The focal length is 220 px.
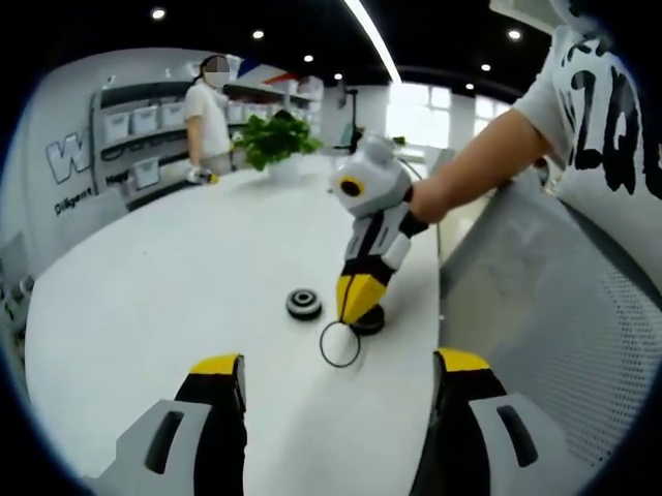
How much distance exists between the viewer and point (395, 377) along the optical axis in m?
0.184

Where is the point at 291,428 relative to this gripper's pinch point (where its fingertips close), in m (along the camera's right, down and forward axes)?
(-0.041, 0.085, 0.023)

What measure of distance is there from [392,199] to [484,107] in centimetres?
538.9

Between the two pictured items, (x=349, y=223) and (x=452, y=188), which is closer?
(x=452, y=188)

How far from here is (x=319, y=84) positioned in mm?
3546

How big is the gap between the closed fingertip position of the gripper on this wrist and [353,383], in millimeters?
90

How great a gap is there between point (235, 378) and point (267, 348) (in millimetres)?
142

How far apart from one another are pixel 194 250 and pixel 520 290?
53.8 centimetres

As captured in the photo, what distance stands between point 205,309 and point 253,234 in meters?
0.230

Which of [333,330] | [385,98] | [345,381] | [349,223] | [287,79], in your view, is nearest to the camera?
[345,381]

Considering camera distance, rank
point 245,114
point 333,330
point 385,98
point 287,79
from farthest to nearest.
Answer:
point 385,98 > point 287,79 > point 245,114 > point 333,330

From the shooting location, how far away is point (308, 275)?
328 mm

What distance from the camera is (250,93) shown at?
2380mm

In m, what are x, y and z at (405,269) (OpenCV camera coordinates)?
(0.114, 0.023, 0.345)

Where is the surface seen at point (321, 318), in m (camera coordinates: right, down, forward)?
(-0.017, 0.075, 0.253)

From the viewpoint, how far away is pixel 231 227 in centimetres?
48.0

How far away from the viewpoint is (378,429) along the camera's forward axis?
0.139 meters

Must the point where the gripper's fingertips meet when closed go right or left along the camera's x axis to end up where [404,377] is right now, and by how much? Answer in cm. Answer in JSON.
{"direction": "right", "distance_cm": 6.4}

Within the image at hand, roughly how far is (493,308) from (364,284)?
17.2 centimetres

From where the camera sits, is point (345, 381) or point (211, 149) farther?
point (211, 149)

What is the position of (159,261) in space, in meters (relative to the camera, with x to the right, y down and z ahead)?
(-0.362, 0.014, 0.346)

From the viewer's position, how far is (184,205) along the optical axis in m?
0.687

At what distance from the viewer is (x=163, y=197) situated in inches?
32.94

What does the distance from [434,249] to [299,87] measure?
13.978 feet

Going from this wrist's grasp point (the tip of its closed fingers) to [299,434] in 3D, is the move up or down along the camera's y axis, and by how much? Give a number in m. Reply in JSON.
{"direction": "down", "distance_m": 0.088}

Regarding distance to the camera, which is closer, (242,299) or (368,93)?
(242,299)

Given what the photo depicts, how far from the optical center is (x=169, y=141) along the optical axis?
1.782 metres
